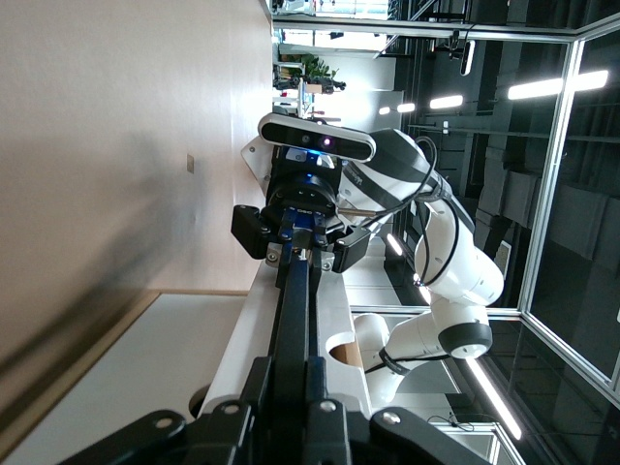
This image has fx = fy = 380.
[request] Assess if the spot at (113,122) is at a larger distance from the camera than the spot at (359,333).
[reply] No.
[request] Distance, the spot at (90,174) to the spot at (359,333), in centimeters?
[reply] 78.6
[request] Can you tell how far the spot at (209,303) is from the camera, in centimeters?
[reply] 37.7
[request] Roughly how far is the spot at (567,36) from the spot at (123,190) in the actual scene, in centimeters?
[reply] 171.0
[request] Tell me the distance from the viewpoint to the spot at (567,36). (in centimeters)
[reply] 140.4
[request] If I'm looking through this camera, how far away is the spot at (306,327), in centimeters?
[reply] 17.4
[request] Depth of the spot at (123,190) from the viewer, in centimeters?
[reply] 33.5
